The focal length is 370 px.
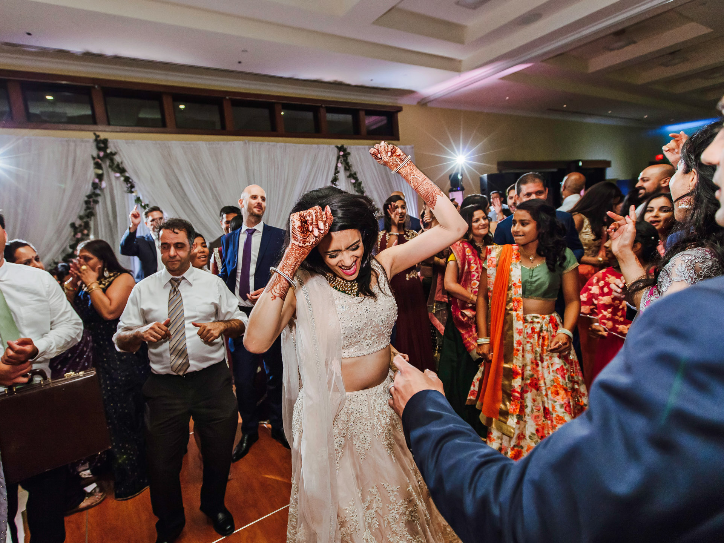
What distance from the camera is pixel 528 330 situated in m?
2.21

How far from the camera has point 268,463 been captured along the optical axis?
2544mm

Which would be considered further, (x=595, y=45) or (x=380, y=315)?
(x=595, y=45)

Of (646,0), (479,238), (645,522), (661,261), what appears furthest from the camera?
(646,0)

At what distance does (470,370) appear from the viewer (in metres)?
2.68

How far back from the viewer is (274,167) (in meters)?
5.58

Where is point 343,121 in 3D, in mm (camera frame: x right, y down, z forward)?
(-312, -2564, 6405)

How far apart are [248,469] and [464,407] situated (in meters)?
1.52

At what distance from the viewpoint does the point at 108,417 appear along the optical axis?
2359mm

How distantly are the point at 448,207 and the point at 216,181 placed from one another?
441cm

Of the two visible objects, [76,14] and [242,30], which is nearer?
[76,14]

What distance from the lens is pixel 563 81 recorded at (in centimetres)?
688

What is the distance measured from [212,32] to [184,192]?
195 cm

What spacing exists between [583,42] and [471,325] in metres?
4.39

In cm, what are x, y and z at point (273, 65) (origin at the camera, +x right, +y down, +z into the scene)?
(-114, -267, 484)

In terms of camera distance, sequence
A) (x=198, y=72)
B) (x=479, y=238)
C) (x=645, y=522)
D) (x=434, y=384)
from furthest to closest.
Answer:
1. (x=198, y=72)
2. (x=479, y=238)
3. (x=434, y=384)
4. (x=645, y=522)

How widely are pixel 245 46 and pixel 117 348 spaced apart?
12.3ft

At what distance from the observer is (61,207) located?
4.24 meters

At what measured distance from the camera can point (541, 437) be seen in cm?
214

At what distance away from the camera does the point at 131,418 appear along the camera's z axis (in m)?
2.40

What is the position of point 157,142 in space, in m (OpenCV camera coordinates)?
(-2.57, -1.62, 4.73)

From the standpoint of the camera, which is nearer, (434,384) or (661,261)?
(434,384)

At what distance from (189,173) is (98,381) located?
4.01 meters
